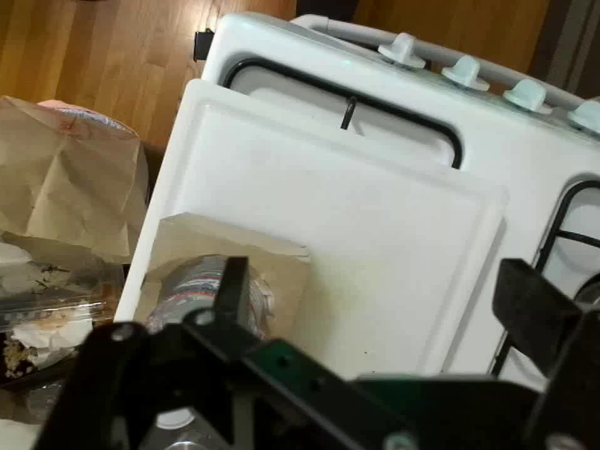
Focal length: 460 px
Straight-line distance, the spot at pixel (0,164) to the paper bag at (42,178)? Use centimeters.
5.0
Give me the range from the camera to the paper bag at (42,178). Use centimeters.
58.5
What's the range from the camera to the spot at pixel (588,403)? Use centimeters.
8.1
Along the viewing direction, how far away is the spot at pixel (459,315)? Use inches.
16.0
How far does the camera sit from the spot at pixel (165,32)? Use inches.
48.7
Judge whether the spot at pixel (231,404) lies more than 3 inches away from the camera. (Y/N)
Y
